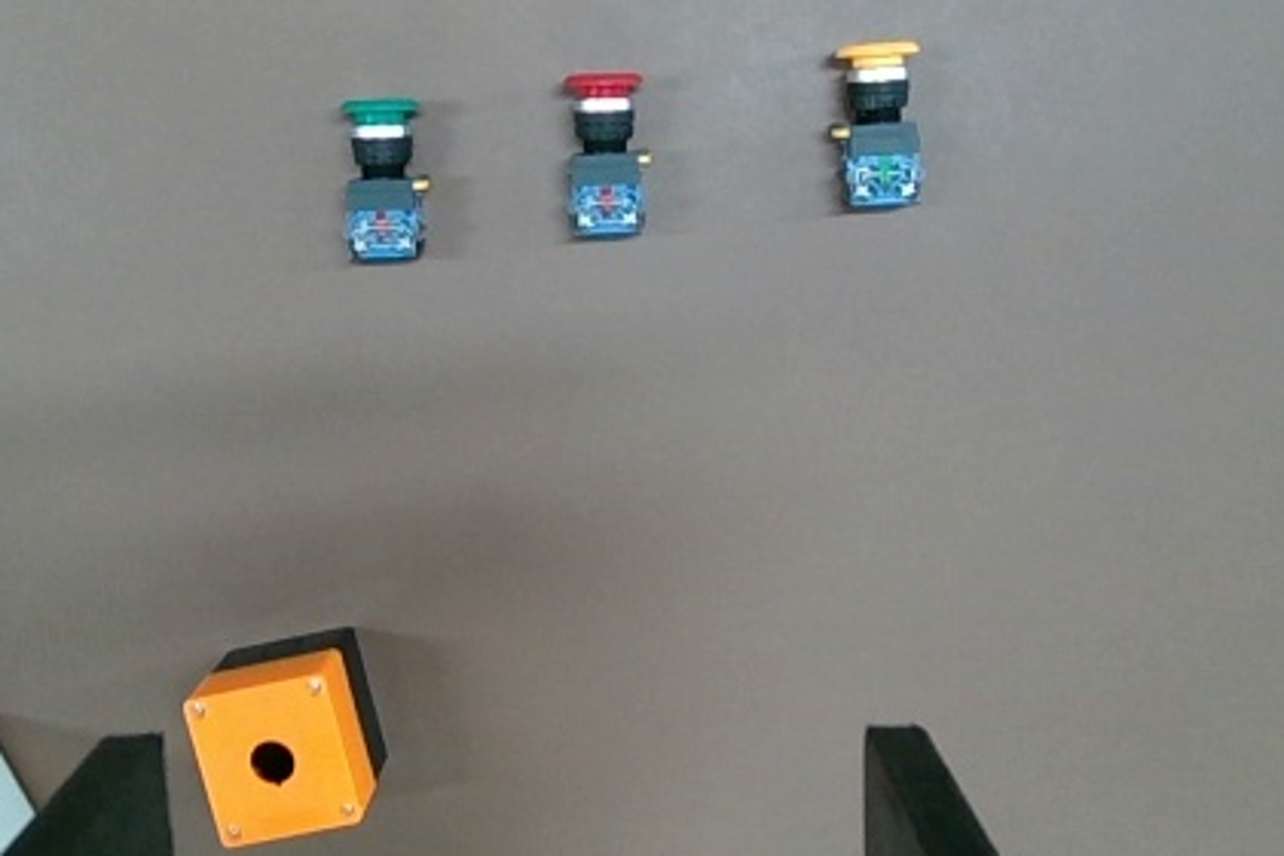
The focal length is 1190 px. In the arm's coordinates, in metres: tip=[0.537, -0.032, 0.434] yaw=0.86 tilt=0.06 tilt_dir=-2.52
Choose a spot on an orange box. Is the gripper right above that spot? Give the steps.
Orange box: pixel (285, 729)
Where the gripper would land: (617, 350)
Gap right in the picture: about -0.157 m
Gap up in the picture: about -0.173 m
Picture right, in the arm's axes = (cos(yaw), sin(yaw)) = (cos(0.86), sin(0.86)) = (0.652, 0.758)
Picture up, in the arm's axes = (-sin(yaw), cos(yaw)) = (-0.758, 0.652)
Move = gap right * picture right + gap up * picture up = -0.157 * (0.652, 0.758) + (-0.173) * (-0.758, 0.652) = (0.029, -0.232) m
Target = tip + move = (0.537, -0.032) + (0.029, -0.232) = (0.566, -0.264) m
Length of the move = sqrt(0.029^2 + (-0.232)^2) = 0.234 m
Lined up (within 0.02 m)? 0.234 >= 0.02, so no
